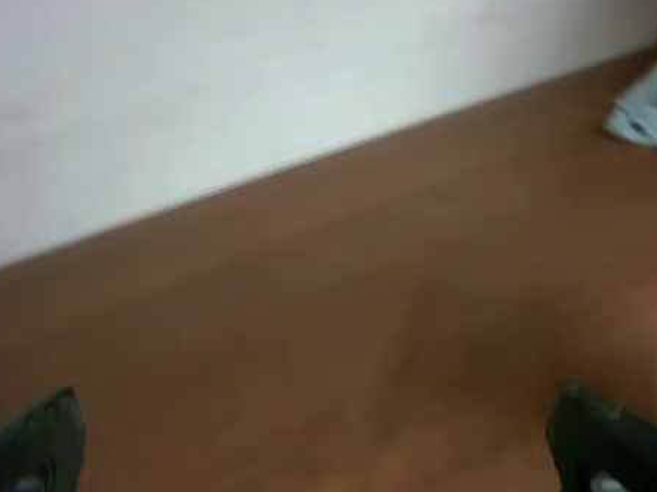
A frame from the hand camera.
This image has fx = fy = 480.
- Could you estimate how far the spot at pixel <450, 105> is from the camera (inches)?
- 30 in
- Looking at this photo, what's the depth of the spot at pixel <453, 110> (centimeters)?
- 78 cm
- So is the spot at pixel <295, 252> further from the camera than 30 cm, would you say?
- Yes
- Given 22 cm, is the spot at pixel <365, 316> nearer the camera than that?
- No
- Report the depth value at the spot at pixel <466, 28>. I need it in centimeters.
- 71 cm
